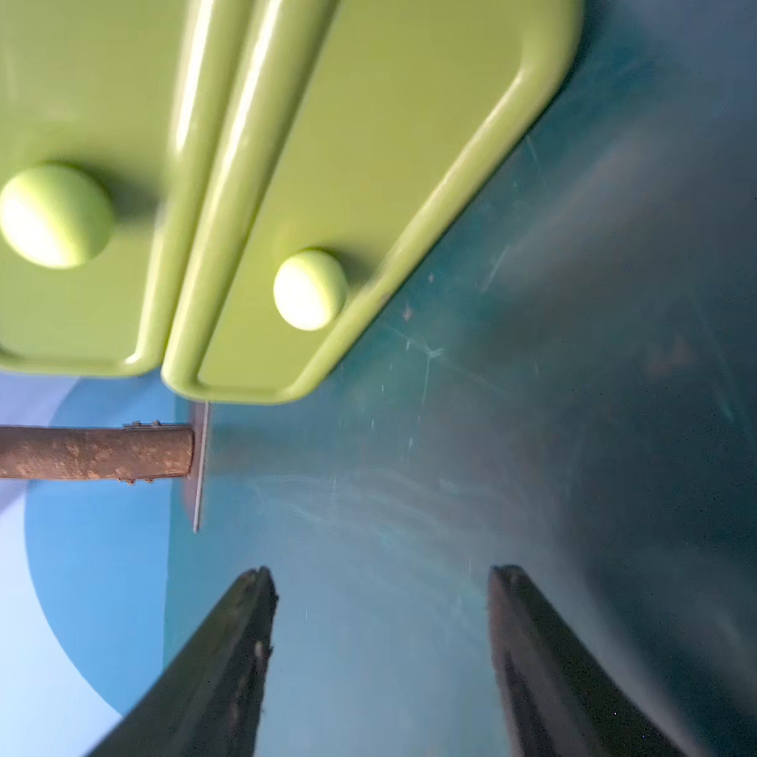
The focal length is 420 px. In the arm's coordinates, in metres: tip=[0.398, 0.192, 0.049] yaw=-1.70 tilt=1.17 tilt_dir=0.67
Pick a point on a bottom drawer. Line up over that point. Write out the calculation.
Bottom drawer: at (355, 165)
Going straight down, the gripper lands at: (498, 593)
Error right in the picture ≈ 0.000 m
Error up in the picture ≈ 0.103 m
Picture right, in the arm's axes = (cos(yaw), sin(yaw)) = (cos(-1.70), sin(-1.70)) = (-0.129, -0.992)
Picture up, in the arm's axes = (-sin(yaw), cos(yaw)) = (0.992, -0.129)
Move = error right × picture right + error up × picture up = 0.000 × (-0.129, -0.992) + 0.103 × (0.992, -0.129) = (0.102, -0.013) m
Goal = tip + move = (0.398, 0.192) + (0.102, -0.013) = (0.500, 0.179) m
Length of the move = √(0.102² + (-0.013)²) = 0.103 m
Lined up before the move (within 0.02 m)? 0.103 ≥ 0.02, so no
